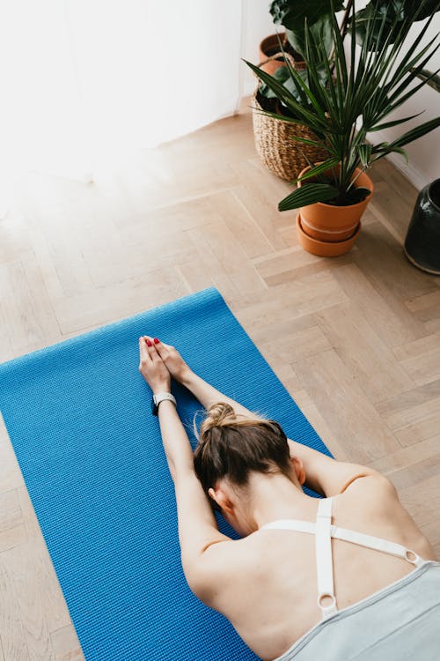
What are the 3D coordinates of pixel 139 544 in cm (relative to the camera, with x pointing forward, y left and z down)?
(169, 23, 61)

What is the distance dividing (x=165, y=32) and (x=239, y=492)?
1.98 m

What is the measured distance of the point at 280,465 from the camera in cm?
139

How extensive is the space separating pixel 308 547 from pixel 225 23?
89.4 inches

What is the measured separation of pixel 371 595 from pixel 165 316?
1.27m

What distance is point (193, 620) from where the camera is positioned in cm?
158

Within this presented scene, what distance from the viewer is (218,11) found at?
2551 millimetres

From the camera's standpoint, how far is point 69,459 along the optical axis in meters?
1.85

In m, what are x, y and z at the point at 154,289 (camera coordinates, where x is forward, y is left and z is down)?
(2.29, 0.25, -0.16)

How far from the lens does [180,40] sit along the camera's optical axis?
254cm

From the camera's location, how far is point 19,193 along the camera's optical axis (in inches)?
103

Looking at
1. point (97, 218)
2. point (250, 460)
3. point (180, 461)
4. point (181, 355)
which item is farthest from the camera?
point (97, 218)

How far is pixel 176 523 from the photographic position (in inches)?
67.6

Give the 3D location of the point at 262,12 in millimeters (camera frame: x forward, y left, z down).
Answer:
(2703, -194, -1444)

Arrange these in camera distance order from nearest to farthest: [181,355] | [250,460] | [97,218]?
[250,460]
[181,355]
[97,218]

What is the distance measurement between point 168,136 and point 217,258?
2.60 feet

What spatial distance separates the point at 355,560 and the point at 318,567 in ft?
0.25

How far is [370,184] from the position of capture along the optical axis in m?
2.27

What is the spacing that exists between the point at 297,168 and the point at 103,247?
2.91 ft

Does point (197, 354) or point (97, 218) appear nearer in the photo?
point (197, 354)

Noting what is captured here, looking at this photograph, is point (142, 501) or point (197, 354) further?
point (197, 354)

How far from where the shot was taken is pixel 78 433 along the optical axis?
6.23 feet

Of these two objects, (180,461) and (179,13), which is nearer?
(180,461)
